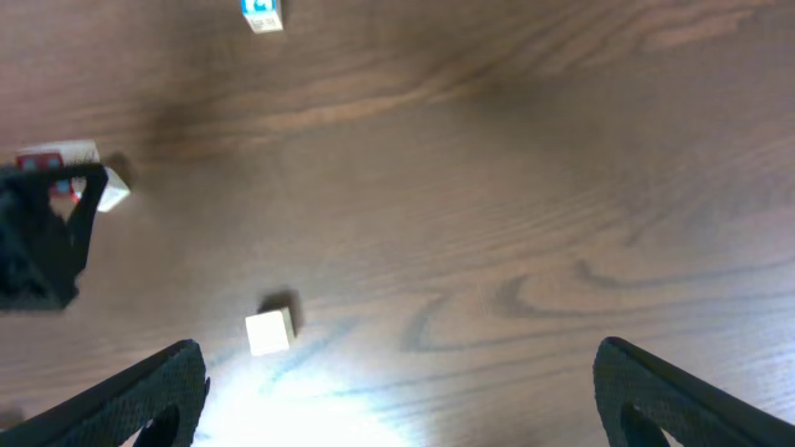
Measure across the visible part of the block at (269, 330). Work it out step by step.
Actual size ≈ 3.4 cm
Endpoints: (266, 312), (274, 352)
Size in the image = √((274 − 266)² + (352 − 312)²) = 41 px
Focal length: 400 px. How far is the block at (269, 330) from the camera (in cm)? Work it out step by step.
Depth = focal length × actual size / size in the image = 400 × 3.4 / 41 = 33.2 cm
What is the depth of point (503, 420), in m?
0.359
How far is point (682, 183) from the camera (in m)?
0.382
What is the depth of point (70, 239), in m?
0.220
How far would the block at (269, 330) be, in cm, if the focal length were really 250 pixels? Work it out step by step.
Depth = focal length × actual size / size in the image = 250 × 3.4 / 41 = 20.7 cm
